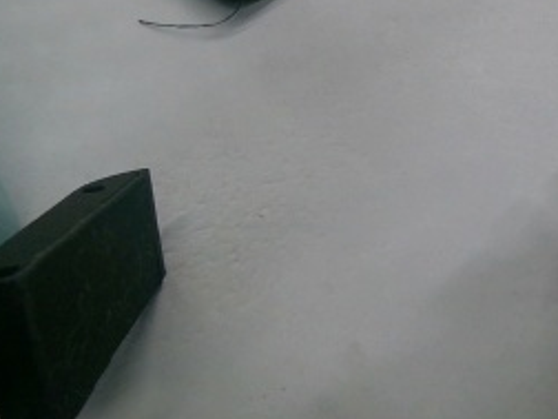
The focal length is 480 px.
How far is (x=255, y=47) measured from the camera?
0.125 metres

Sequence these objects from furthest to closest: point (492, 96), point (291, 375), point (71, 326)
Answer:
1. point (492, 96)
2. point (291, 375)
3. point (71, 326)

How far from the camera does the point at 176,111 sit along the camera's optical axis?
0.119m

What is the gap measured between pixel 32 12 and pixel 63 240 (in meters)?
0.095

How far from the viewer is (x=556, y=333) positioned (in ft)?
0.289

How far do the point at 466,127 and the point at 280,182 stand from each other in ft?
0.151

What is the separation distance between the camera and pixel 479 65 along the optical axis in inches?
4.59

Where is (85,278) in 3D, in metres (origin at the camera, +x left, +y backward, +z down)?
(0.027, -0.073, 0.010)

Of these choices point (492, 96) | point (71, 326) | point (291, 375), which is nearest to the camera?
point (71, 326)

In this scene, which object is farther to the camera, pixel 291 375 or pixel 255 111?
pixel 255 111

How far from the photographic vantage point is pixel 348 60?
0.121m

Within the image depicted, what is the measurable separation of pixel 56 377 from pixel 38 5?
110 millimetres

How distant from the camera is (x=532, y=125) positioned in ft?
0.355

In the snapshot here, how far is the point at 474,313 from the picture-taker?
9.2 centimetres

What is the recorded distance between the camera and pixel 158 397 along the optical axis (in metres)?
0.092

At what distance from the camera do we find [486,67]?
0.116 m

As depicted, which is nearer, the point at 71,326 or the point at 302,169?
the point at 71,326

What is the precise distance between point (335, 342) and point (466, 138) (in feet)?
0.184

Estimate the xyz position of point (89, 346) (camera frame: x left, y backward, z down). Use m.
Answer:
(0.027, -0.073, 0.020)

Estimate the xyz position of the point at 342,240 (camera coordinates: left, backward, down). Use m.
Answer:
(-0.014, -0.101, 0.007)

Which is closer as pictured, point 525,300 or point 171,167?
point 525,300

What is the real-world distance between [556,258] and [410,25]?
0.070m
